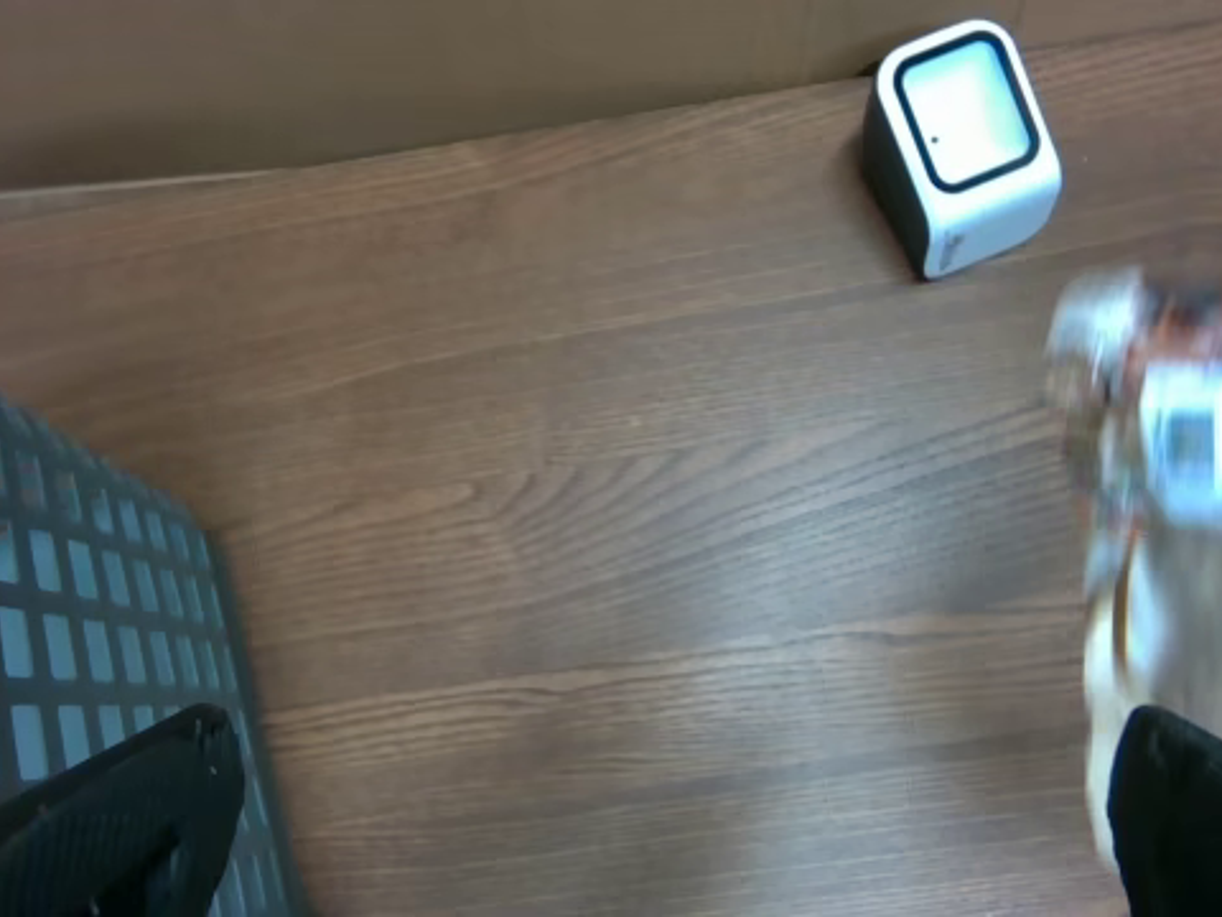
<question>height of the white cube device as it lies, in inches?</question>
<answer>approx. 3.6 in</answer>
